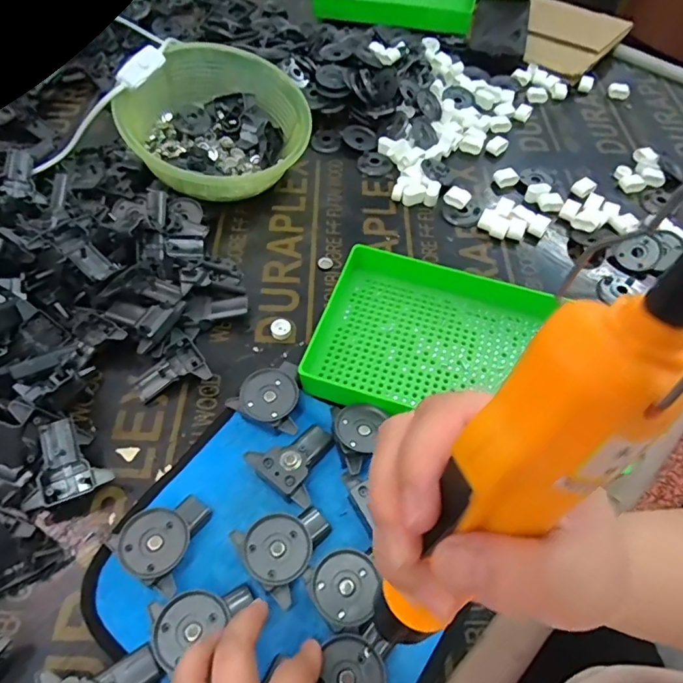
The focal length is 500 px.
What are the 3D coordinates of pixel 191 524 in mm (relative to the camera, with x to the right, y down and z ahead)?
(-100, 122, 333)

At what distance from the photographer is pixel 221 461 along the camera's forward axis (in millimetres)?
371

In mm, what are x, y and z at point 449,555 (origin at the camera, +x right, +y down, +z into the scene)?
(31, 62, 144)

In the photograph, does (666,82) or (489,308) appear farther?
(666,82)

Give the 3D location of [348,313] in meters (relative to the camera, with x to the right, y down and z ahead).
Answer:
(0.007, -0.025, 0.446)

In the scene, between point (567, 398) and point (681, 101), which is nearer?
point (567, 398)

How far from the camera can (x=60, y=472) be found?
0.352 meters

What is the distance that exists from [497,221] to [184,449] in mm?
379

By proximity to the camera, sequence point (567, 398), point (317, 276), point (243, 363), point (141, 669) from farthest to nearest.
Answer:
point (317, 276) → point (243, 363) → point (141, 669) → point (567, 398)

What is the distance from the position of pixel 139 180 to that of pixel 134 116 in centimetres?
6.3

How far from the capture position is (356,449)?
352 mm

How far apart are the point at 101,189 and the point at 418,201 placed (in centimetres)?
33.3

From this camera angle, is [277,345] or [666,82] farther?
[666,82]

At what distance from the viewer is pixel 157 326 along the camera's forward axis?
1.322ft

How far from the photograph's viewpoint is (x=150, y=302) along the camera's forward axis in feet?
1.402

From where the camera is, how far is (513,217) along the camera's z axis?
0.526 metres

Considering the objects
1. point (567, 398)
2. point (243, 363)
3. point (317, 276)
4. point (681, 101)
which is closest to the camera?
point (567, 398)

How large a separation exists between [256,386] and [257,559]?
0.122 meters

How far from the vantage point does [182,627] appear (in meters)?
0.290

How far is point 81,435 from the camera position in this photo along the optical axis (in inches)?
14.62

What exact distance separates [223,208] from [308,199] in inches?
3.64

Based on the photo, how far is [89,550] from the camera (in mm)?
338

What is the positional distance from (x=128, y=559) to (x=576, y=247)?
0.484m
